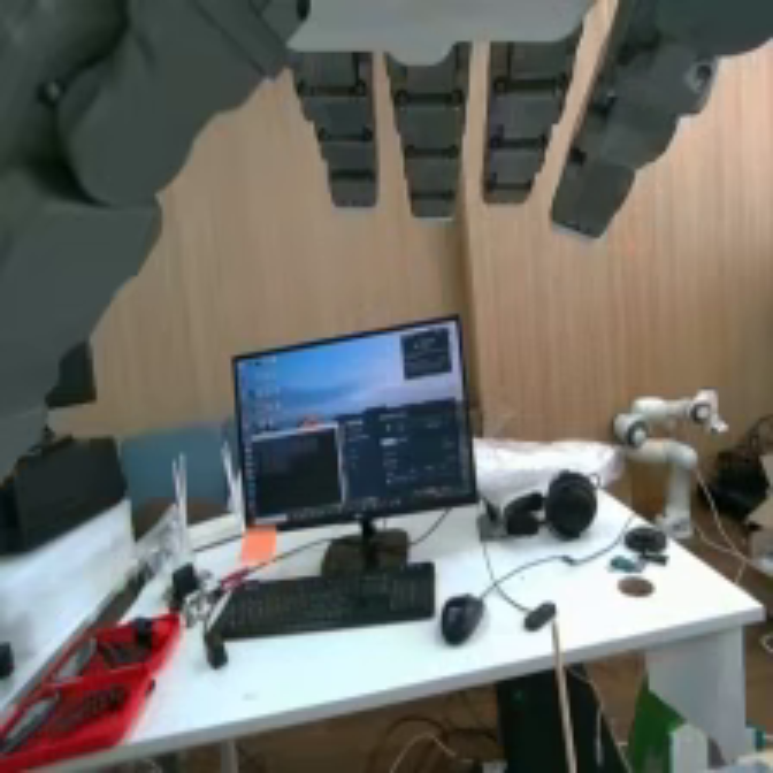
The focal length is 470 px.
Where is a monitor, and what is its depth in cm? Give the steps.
Pixel: (364, 429)
Opposite edges: (242, 445), (468, 421)
Size in pixels = sqrt((468 - 242)^2 + (445 - 421)^2) = 227 px
Actual size: about 52.0 cm
Depth = focal length * actual size / size in pixels = 470 * 52.0 / 227 = 107.7 cm
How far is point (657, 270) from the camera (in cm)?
264.2
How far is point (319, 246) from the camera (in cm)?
272.6
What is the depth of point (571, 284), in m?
2.567
